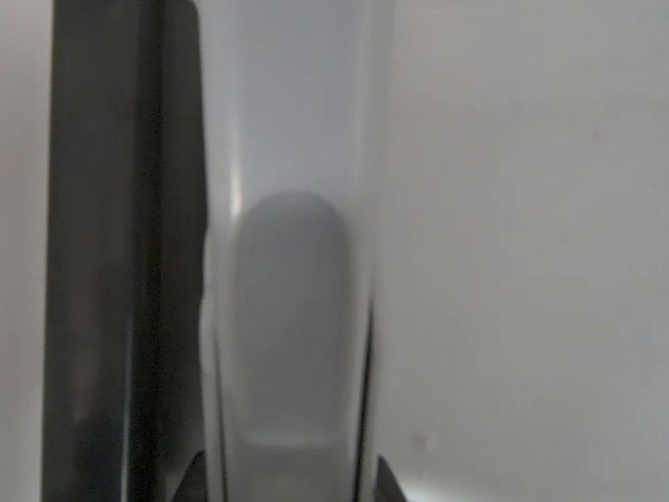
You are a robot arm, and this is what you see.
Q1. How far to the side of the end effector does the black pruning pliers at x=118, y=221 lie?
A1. 3.2 cm to the left.

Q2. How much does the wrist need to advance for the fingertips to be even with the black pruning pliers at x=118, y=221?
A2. Around 1.6 cm.

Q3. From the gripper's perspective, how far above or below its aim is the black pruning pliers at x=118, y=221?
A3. 4.6 cm up.

